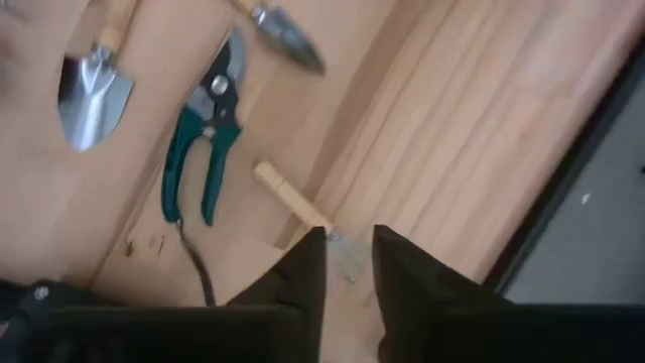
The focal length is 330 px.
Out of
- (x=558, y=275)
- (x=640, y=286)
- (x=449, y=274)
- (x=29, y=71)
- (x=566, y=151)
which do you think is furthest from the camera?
(x=640, y=286)

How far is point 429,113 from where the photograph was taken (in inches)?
13.16

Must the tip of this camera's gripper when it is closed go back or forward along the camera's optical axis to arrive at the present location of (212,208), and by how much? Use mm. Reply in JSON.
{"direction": "forward", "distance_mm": 177}

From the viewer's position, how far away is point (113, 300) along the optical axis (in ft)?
0.951

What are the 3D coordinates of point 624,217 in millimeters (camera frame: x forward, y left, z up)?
(440, -415, -46)

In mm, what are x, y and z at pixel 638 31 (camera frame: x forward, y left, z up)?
(381, -374, 178)

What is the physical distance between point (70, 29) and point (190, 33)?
0.085 m

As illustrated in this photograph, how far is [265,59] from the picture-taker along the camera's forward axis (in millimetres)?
281

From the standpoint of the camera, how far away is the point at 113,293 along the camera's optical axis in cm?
29.2

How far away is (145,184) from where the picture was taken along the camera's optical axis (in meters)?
0.278

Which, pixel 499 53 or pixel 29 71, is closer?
pixel 29 71

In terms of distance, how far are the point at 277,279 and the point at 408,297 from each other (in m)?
0.031

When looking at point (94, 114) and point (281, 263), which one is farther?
point (94, 114)

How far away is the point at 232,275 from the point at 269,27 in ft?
0.752

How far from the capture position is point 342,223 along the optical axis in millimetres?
337

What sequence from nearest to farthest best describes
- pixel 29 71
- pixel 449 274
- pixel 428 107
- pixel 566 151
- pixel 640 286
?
pixel 449 274 < pixel 29 71 < pixel 428 107 < pixel 566 151 < pixel 640 286

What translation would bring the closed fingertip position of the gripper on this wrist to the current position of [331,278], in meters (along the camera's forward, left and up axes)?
(0.240, -0.002, -0.083)

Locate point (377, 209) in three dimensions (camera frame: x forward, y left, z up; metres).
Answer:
(0.344, -0.061, -0.027)

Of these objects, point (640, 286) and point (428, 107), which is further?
point (640, 286)

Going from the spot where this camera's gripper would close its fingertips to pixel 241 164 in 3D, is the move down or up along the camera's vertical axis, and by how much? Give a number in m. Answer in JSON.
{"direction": "up", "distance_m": 0.035}

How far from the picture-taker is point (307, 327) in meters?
0.061

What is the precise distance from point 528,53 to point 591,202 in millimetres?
214

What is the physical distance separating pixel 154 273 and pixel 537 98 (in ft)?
1.449

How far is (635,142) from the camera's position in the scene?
0.413m

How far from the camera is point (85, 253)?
278 mm

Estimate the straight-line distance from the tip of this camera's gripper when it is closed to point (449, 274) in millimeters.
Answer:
42

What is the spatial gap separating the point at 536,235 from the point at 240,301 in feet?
1.434
